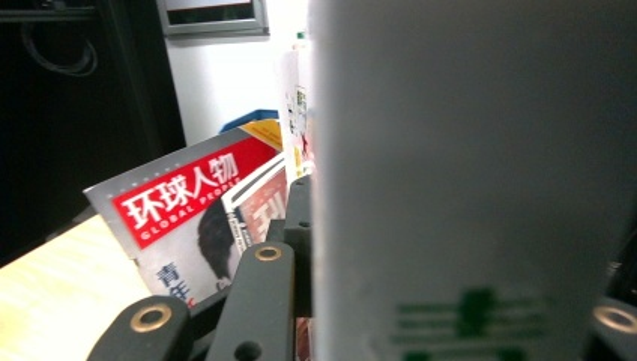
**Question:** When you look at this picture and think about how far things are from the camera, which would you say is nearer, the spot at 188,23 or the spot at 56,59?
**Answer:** the spot at 56,59

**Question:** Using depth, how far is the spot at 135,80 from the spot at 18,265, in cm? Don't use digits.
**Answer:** one hundred nineteen centimetres

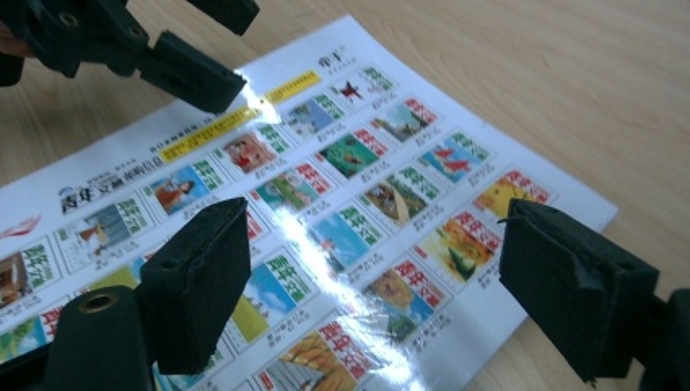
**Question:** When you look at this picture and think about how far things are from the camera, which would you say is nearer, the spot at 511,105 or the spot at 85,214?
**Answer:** the spot at 85,214

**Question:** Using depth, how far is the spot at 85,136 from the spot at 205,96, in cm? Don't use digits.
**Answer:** ten centimetres

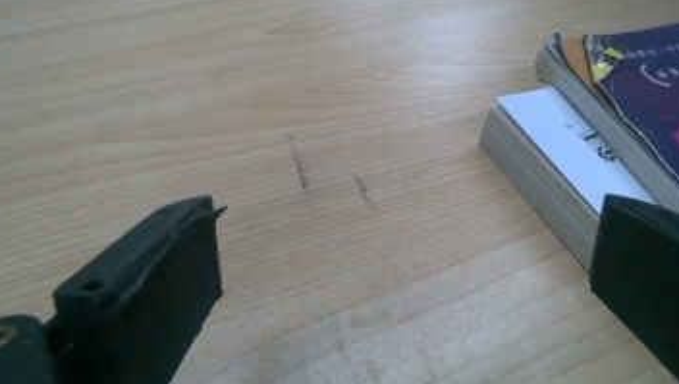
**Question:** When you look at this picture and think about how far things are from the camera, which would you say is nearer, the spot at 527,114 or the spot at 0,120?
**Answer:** the spot at 527,114

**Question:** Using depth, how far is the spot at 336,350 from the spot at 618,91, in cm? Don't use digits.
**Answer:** fourteen centimetres

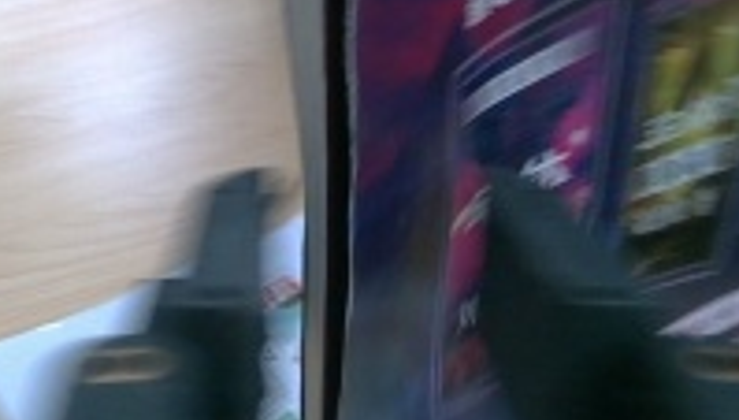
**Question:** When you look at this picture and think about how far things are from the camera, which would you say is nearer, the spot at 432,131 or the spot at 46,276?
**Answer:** the spot at 432,131

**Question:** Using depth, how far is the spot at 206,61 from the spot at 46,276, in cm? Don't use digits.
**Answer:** fifteen centimetres

